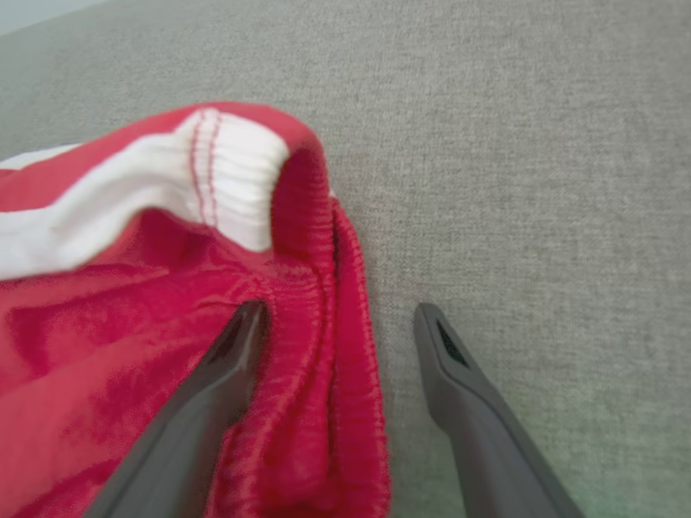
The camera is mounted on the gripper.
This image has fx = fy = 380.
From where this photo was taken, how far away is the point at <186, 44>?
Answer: ~215 mm
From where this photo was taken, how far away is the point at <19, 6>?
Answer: ~556 mm
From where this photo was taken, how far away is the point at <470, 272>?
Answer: ~111 mm
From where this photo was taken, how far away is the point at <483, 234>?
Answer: ~115 mm
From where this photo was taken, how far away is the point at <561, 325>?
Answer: ~96 mm
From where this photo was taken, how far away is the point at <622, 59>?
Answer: ~132 mm
